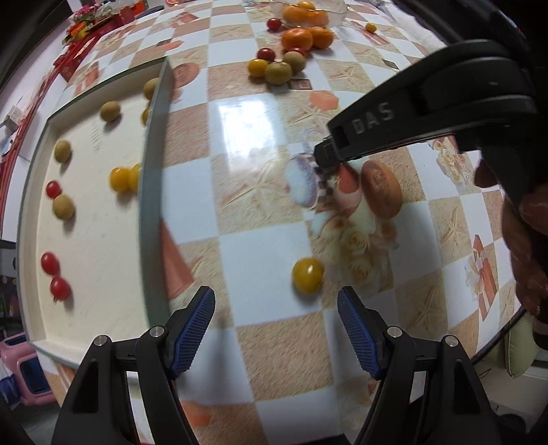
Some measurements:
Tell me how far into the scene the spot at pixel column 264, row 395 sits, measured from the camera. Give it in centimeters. Approx. 12.8 centimeters.
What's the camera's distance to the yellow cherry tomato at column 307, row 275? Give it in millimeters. Approx. 131 millimeters.
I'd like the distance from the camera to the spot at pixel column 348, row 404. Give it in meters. Approx. 0.128 meters.
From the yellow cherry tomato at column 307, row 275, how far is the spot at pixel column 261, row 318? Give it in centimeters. Approx. 4.6 centimeters.
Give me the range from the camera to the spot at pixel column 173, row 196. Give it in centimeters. Approx. 15.1 centimeters.
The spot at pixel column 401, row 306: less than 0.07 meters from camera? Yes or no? No.
